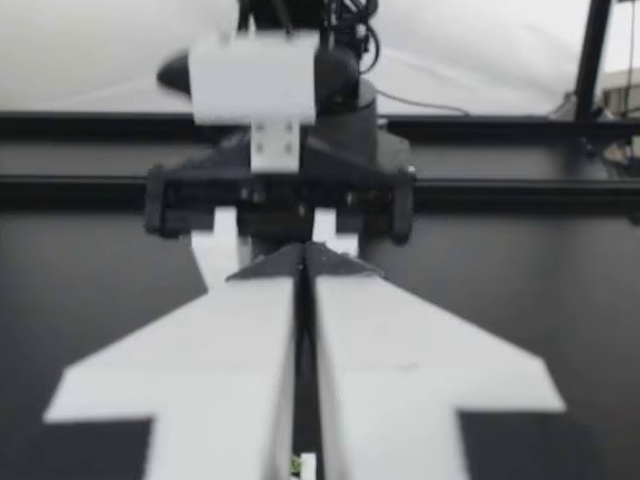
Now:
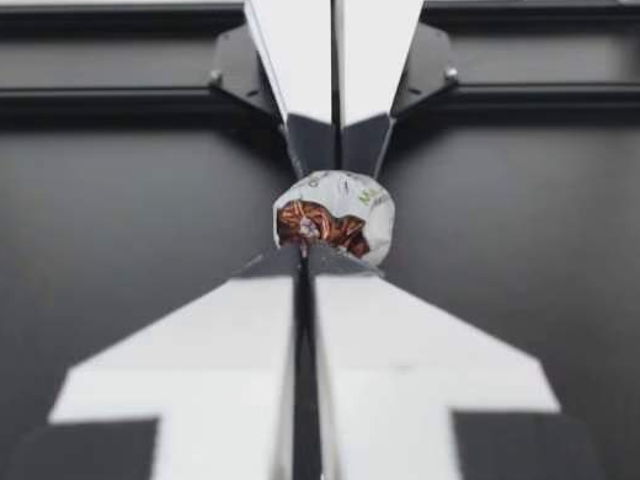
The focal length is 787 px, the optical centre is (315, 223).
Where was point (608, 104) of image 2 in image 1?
[535, 196]
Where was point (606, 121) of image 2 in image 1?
[533, 210]
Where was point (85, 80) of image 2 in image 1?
[111, 172]
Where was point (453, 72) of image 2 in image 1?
[413, 169]
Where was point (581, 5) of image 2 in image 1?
[518, 121]
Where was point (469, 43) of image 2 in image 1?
[426, 150]
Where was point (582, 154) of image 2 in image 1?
[512, 234]
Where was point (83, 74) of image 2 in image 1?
[109, 167]
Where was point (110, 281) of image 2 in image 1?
[136, 321]
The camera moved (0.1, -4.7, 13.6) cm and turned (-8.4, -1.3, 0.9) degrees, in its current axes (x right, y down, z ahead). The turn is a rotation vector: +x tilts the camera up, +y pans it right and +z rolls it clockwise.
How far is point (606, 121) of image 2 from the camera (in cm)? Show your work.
Same point in image 1: (533, 210)
Lens distortion: small
With the camera's turn undone = (533, 210) rotated by (8.4, 1.3, -0.9) degrees = (554, 89)
Parallax in x = 554 - 606 = -52 px
Pixels from centre = 554 - 315 = 239 px
Depth = (focal length * move right - pixels from centre * move ahead) / parallax = (787 * 0.1 - 239 * 13.6) / (-52) = (78.7 - 3250.4) / (-52) = -3171.7 / (-52) = 61.0 cm
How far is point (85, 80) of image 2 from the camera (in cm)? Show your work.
Same point in image 1: (111, 172)
Lens distortion: small
With the camera's turn undone = (111, 172) rotated by (8.4, 1.3, -0.9) degrees = (124, 58)
Parallax in x = 124 - 85 = 39 px
Pixels from centre = 124 - 315 = -191 px
Depth = (focal length * move right - pixels from centre * move ahead) / parallax = (787 * 0.1 - (-191) * 13.6) / 39 = (78.7 - (-2597.6)) / 39 = 2676.3 / 39 = 68.6 cm
